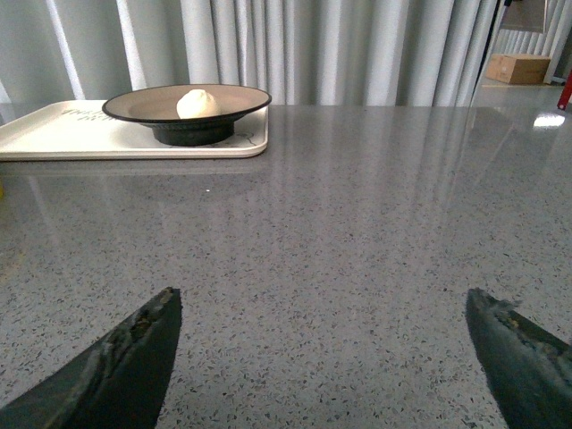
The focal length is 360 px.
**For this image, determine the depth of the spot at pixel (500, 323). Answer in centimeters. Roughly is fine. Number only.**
8

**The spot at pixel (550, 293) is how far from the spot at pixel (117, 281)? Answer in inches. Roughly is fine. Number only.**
11

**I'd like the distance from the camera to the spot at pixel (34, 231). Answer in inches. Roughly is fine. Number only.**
12

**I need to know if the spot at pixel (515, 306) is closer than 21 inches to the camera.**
yep

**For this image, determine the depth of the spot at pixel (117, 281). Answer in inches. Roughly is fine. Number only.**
9

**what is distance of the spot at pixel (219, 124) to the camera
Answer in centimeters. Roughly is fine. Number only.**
46

